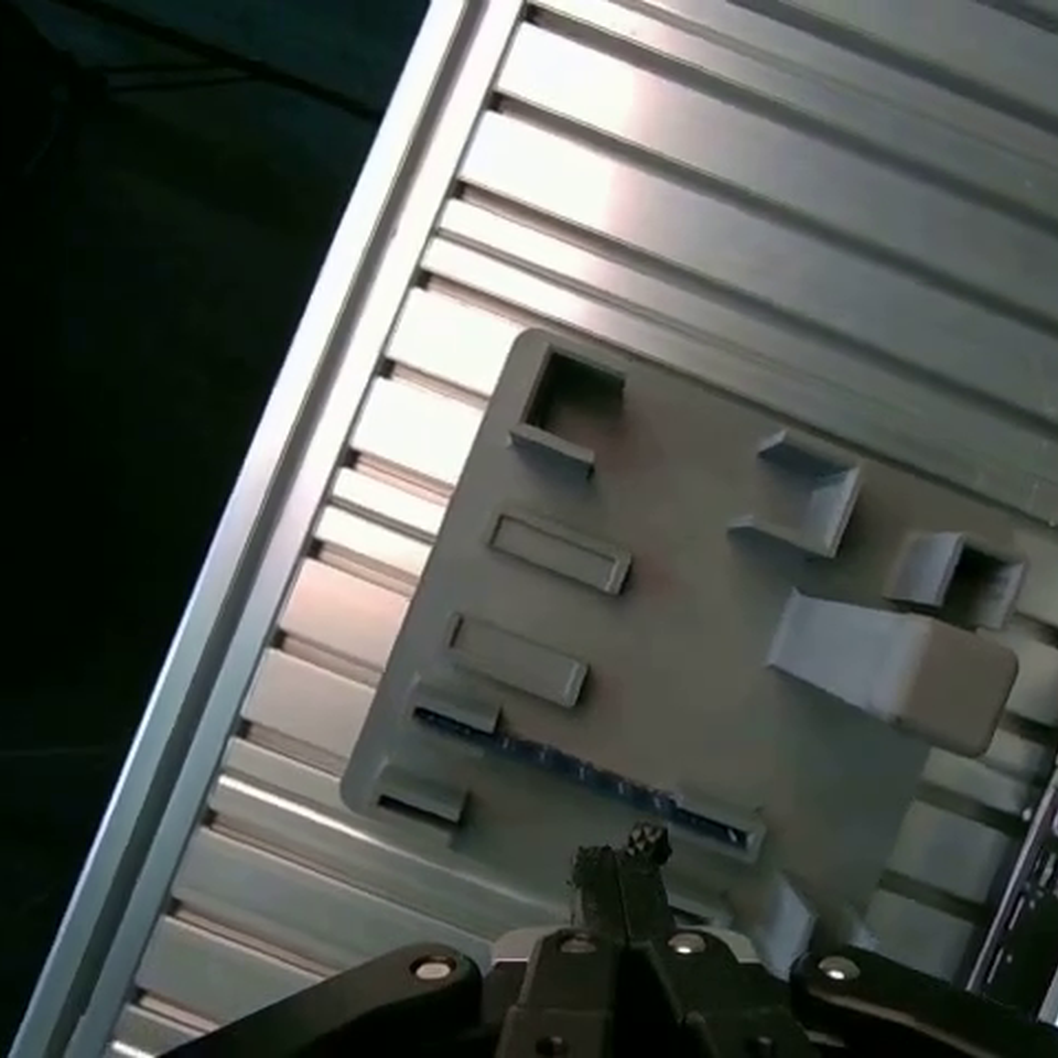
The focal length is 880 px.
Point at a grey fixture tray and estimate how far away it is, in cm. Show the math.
Position in the image: (589, 677)
Edge pixels: (430, 561), (925, 755)
Span in pixels = √((925 − 430)² + (755 − 561)²) = 532 px
True span ≈ 21.5 cm
Depth = focal length × true span / span in pixels = 880 × 21.5 / 532 = 35.6 cm
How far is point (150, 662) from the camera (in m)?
1.144
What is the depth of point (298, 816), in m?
0.357
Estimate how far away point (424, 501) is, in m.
0.358
